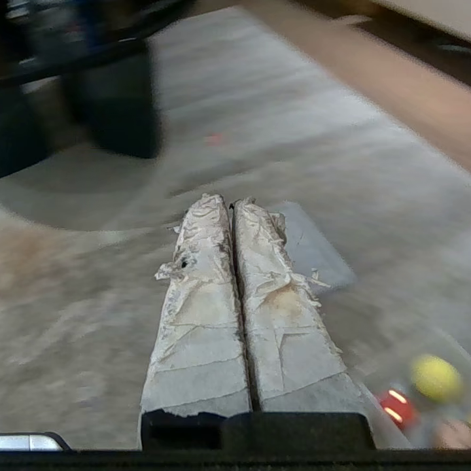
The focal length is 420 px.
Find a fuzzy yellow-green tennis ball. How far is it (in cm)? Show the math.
Location: (436, 378)
Edges: (427, 396), (444, 361)
Apparent size = √((444 − 427)² + (396 − 361)²) = 39 px
True size ≈ 6.3 cm
Depth = focal length × true size / apparent size = 420 × 6.3 / 39 = 67.8 cm
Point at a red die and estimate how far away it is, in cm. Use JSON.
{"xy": [396, 404], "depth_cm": 64.6}
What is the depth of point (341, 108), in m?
1.346
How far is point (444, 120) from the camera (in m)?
1.240
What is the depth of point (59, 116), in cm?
152.9
